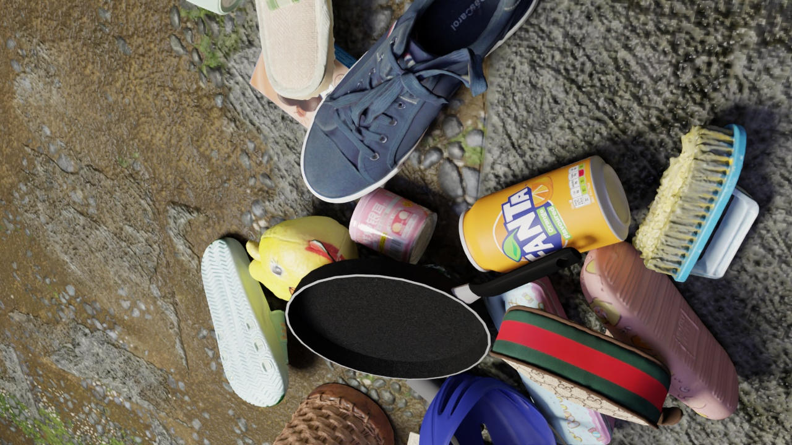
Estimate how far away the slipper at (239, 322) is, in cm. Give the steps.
Opposite edges: (227, 237), (268, 406)
True size across the line of sight ≈ 24.4 cm
Size in pixels = √((268 − 227)² + (406 − 237)²) = 174 px
Focal length ≈ 570 px
Depth = focal length × true size ÷ size in pixels = 570 × 24.4 ÷ 174 = 79.9 cm
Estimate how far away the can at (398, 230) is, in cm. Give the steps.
Opposite edges: (354, 209), (430, 241)
True size across the line of sight ≈ 9.0 cm
Size in pixels = √((430 − 354)² + (241 − 209)²) = 82 px
Depth = focal length × true size ÷ size in pixels = 570 × 9.0 ÷ 82 = 62.6 cm
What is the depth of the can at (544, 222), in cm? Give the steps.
Opposite edges: (460, 239), (625, 193)
True size across the line of sight ≈ 16.1 cm
Size in pixels = √((625 − 460)² + (239 − 193)²) = 171 px
Depth = focal length × true size ÷ size in pixels = 570 × 16.1 ÷ 171 = 53.7 cm
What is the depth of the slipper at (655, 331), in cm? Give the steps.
Opposite edges: (594, 249), (728, 417)
True size across the line of sight ≈ 20.3 cm
Size in pixels = √((728 − 594)² + (417 − 249)²) = 215 px
Depth = focal length × true size ÷ size in pixels = 570 × 20.3 ÷ 215 = 53.8 cm
